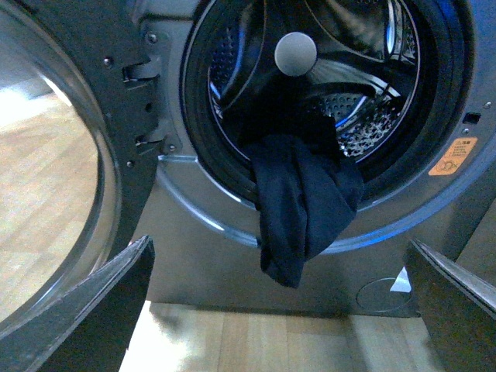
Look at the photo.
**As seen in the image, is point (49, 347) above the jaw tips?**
no

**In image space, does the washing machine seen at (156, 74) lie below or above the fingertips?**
above

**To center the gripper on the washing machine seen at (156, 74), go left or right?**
left

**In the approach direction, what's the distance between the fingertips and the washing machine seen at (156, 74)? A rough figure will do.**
approx. 31 cm

